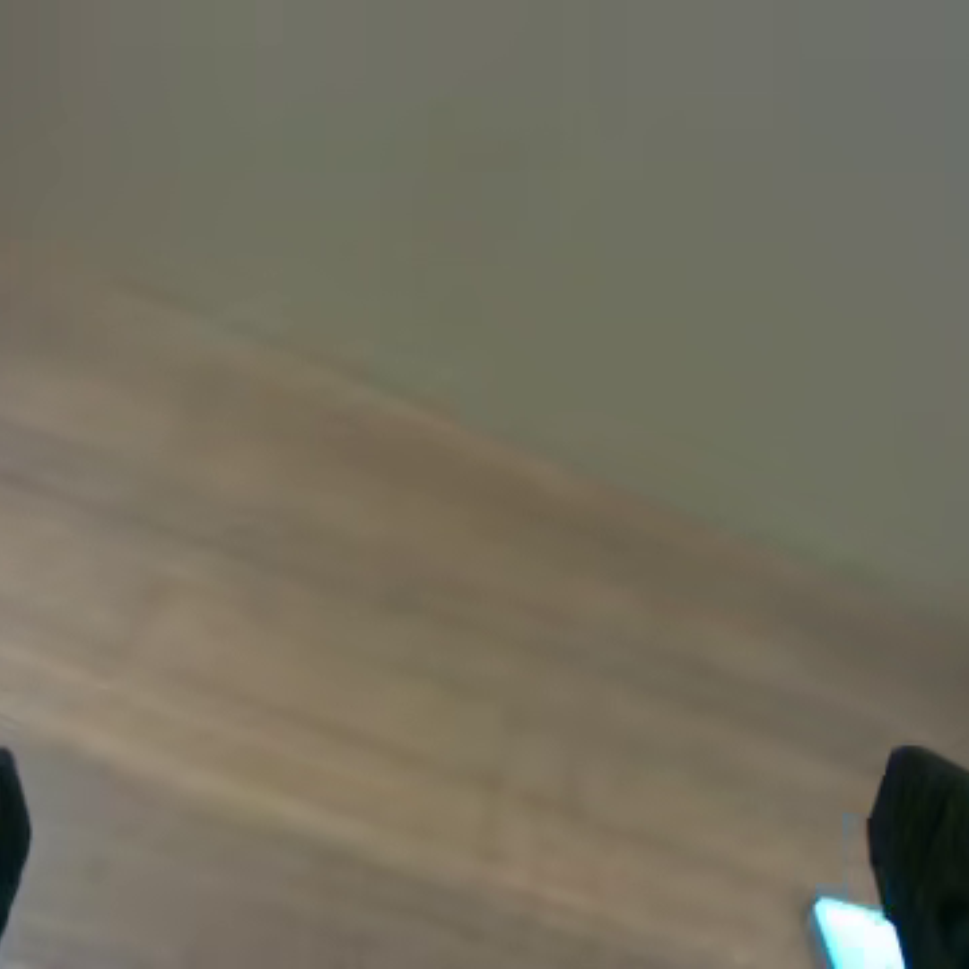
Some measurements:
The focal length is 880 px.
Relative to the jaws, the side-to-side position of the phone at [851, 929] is 16.5 cm to the right.
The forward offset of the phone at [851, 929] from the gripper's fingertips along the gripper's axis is 17.2 cm.
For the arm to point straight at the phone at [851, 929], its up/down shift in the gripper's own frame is 25.3 cm down.
